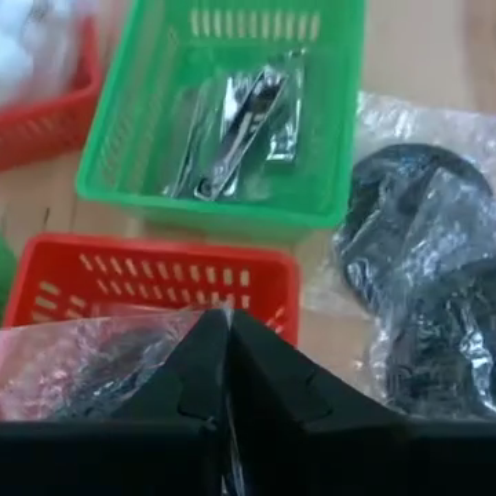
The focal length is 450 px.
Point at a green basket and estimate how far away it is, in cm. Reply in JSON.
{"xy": [192, 39], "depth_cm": 27.8}
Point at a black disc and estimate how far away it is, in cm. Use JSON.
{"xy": [495, 357], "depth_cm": 18.5}
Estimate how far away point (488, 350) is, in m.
0.19
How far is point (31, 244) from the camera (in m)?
0.19
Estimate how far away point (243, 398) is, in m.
0.08
